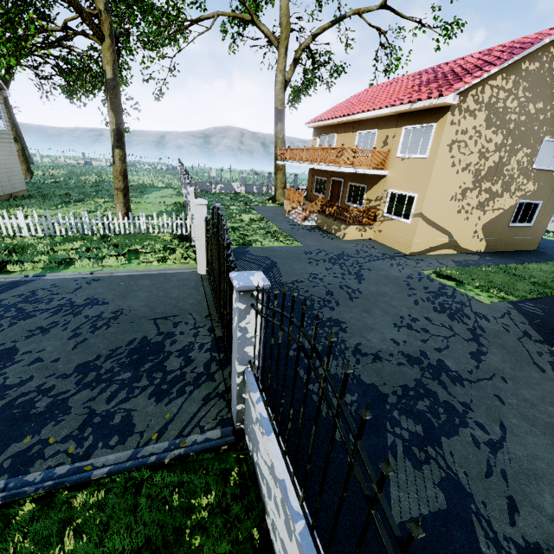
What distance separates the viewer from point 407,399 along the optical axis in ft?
17.0

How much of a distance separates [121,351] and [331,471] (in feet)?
14.9

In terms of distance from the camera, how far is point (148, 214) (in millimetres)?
17219

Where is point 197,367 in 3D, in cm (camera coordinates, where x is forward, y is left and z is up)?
(548, 157, -179)

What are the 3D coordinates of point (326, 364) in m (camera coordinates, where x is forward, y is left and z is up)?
(1.73, -0.31, -0.55)

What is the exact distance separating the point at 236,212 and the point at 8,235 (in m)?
12.6

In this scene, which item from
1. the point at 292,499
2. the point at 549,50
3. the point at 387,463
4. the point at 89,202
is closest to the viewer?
the point at 387,463

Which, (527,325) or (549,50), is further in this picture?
(549,50)

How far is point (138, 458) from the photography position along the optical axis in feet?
12.5

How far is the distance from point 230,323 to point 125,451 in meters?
2.56

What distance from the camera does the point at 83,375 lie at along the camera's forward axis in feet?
16.6

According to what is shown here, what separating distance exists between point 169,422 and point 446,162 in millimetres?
14391

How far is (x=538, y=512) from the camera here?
358cm

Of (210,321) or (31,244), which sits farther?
(31,244)

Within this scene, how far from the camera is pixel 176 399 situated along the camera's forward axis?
15.5 ft

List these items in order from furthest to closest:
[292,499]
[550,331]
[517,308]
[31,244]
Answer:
[31,244], [517,308], [550,331], [292,499]

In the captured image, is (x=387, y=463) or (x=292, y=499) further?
(x=292, y=499)

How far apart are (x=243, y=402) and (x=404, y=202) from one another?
13.4 metres

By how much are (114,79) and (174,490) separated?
51.4 feet

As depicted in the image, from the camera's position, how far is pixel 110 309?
23.5ft

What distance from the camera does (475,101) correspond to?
1171 cm

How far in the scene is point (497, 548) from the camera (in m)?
3.20

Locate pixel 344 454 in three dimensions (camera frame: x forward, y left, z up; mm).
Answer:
(4105, -1007, -2624)
